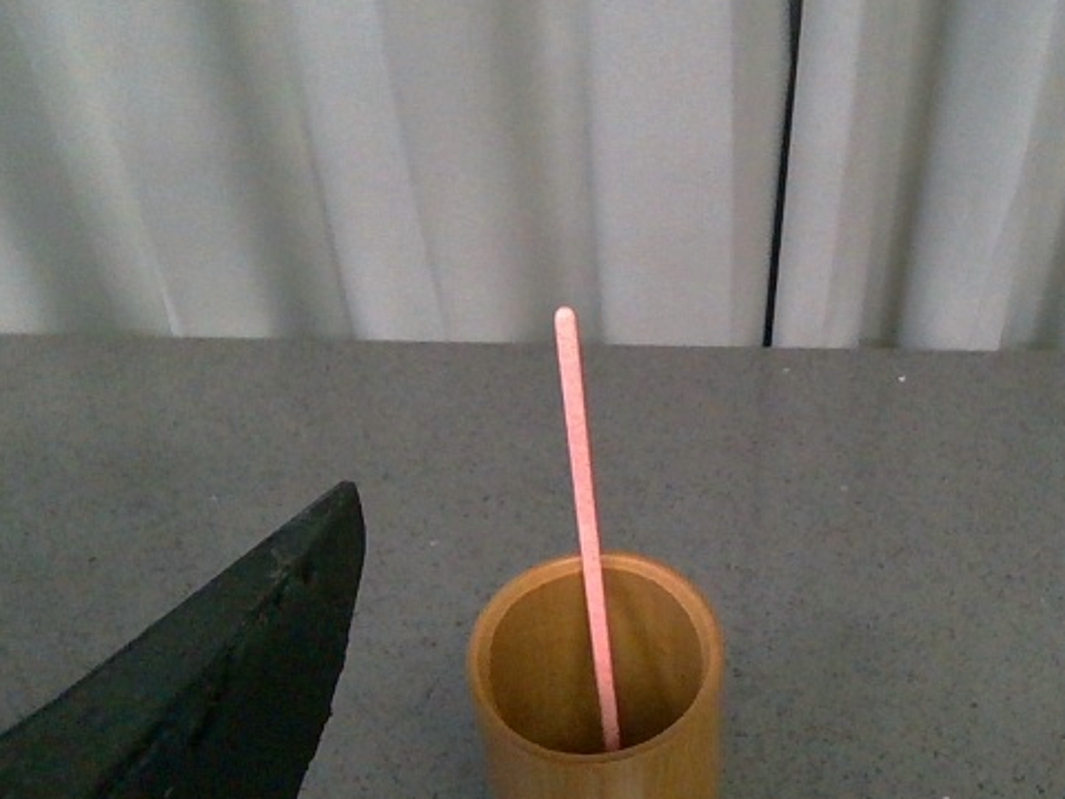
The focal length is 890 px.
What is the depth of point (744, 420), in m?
0.592
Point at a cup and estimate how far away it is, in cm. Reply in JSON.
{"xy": [555, 782], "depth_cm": 25.0}
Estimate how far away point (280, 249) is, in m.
0.683
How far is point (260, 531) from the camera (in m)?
0.509
